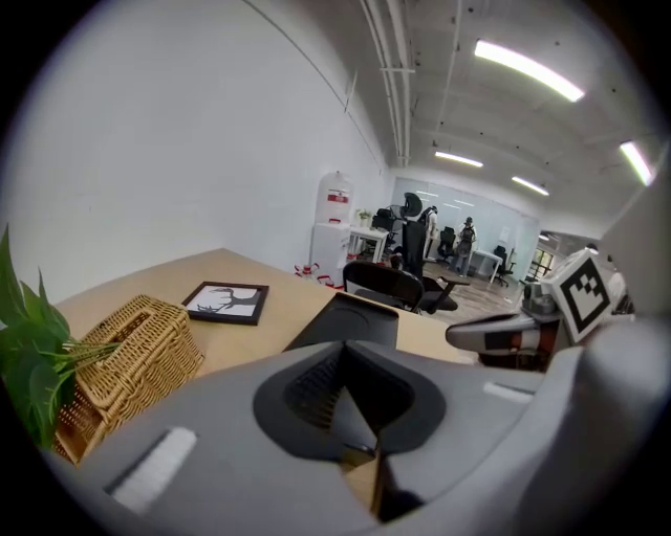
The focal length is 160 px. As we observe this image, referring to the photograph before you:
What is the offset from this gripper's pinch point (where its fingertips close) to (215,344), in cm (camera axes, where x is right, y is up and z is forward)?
(-23.0, -8.9, 11.9)

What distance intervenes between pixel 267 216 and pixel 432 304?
133.7 cm

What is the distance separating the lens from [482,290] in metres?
2.763

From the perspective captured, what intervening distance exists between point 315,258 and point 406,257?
0.843 metres

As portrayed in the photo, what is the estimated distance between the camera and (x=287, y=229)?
45.18 inches

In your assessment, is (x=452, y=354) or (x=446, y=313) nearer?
(x=452, y=354)

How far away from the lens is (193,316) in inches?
10.28

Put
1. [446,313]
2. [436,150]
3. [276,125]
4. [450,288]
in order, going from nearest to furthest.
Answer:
[276,125] → [450,288] → [446,313] → [436,150]

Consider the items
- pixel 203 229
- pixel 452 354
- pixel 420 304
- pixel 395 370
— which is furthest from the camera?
pixel 420 304

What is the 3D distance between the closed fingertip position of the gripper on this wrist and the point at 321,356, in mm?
30

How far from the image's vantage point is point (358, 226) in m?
2.520

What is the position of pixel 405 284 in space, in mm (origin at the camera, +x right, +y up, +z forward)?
(325, -82, 718)

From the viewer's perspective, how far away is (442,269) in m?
3.691

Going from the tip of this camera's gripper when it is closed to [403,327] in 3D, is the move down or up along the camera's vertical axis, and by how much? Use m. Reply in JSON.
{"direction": "down", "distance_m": 0.098}

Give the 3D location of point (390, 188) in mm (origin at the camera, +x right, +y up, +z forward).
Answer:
(1567, 2310, 4238)

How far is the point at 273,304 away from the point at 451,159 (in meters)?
5.382

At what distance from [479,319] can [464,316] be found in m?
2.368

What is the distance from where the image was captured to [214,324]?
0.272m

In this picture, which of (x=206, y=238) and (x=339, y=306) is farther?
(x=206, y=238)

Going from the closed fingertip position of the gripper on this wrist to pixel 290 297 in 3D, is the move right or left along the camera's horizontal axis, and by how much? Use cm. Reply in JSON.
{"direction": "left", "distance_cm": 13.5}

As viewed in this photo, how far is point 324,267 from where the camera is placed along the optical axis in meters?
1.530

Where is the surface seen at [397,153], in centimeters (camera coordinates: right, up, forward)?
(151.6, 285.8, 330.5)

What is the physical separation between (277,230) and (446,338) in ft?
3.610

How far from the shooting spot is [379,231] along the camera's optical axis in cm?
243.2

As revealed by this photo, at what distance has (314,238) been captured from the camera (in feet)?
4.828

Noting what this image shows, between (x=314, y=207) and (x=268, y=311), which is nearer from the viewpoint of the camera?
(x=268, y=311)

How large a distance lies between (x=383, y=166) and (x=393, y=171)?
96.9 centimetres
